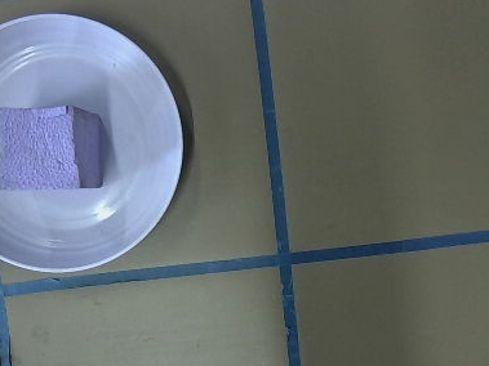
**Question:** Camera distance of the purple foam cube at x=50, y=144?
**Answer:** Approx. 0.422 m

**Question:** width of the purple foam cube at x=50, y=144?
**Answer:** Approx. 0.074 m

